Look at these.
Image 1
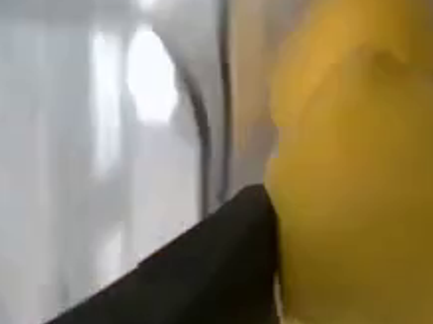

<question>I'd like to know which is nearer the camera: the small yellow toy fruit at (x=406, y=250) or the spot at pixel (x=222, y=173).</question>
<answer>small yellow toy fruit at (x=406, y=250)</answer>
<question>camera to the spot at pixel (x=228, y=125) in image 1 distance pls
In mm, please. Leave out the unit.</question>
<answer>241</answer>
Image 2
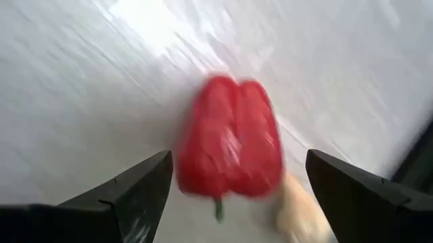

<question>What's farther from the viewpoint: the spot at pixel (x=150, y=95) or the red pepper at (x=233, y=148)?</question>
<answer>spot at pixel (x=150, y=95)</answer>
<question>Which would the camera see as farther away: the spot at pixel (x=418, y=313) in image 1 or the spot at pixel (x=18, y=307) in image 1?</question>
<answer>spot at pixel (x=18, y=307) in image 1</answer>
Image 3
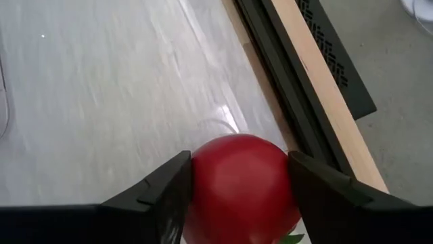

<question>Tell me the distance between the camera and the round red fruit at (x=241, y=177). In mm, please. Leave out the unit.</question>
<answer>93</answer>
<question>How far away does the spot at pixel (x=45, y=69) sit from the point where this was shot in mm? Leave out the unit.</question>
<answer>164</answer>
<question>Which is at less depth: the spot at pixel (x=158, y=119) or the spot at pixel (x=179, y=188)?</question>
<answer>spot at pixel (x=179, y=188)</answer>
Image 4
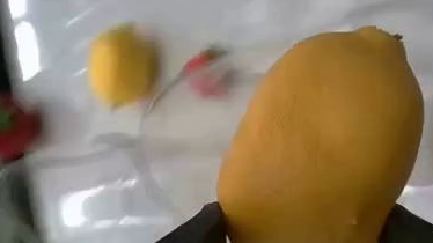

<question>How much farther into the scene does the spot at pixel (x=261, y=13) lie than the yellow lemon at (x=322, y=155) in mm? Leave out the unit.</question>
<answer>216</answer>
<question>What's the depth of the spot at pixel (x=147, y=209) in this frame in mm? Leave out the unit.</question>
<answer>364</answer>
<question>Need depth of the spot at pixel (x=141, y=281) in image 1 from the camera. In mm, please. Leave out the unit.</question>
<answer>76</answer>
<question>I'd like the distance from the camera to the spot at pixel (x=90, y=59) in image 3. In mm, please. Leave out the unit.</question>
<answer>164</answer>
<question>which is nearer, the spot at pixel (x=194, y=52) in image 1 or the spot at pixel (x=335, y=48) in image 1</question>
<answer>spot at pixel (x=335, y=48) in image 1</answer>
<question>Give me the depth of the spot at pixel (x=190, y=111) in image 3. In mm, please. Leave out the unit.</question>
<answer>157</answer>
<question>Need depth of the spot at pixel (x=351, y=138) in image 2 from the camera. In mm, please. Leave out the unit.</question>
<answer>237</answer>
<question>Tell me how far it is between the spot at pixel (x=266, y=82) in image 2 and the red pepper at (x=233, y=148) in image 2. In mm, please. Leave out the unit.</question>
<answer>94</answer>
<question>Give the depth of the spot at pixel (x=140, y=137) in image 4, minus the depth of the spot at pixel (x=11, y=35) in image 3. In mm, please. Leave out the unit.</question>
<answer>201</answer>
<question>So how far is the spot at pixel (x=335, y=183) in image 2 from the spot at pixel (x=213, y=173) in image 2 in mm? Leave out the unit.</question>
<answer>56</answer>
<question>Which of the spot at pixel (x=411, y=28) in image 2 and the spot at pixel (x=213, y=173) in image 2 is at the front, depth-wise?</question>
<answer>spot at pixel (x=213, y=173) in image 2</answer>
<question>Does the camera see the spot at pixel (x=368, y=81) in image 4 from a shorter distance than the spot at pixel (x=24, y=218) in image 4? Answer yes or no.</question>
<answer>Yes</answer>
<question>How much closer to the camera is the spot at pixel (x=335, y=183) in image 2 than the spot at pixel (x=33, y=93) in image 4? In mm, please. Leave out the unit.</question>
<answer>386</answer>
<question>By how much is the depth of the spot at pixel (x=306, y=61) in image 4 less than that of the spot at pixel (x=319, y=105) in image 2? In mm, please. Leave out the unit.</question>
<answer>126</answer>
